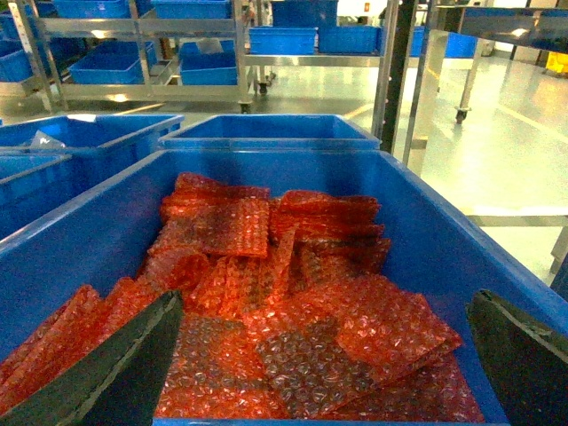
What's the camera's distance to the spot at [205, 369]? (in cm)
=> ~24.7 centimetres.
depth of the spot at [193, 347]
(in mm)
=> ~263 millimetres.
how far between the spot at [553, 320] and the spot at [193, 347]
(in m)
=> ~0.227 metres.
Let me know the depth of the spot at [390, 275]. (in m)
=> ~0.458 metres.
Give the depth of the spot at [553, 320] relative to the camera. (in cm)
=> ~18.3 centimetres.
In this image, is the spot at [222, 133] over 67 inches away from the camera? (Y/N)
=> N.
